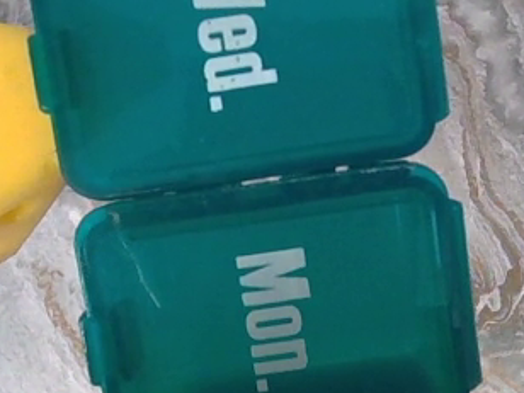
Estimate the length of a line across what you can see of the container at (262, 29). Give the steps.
True span ~ 4.0 cm
Edge pixels: (34, 60), (435, 7)
Span in the image = sqrt((435 - 34)**2 + (60 - 7)**2) = 404 px
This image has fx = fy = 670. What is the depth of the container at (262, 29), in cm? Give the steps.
Depth = focal length * true span / span in the image = 670 * 4.0 / 404 = 6.6 cm
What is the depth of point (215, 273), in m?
0.068
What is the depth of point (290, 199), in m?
0.067
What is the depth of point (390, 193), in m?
0.067
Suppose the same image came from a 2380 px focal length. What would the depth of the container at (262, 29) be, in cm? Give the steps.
Depth = focal length * true span / span in the image = 2380 * 4.0 / 404 = 23.6 cm
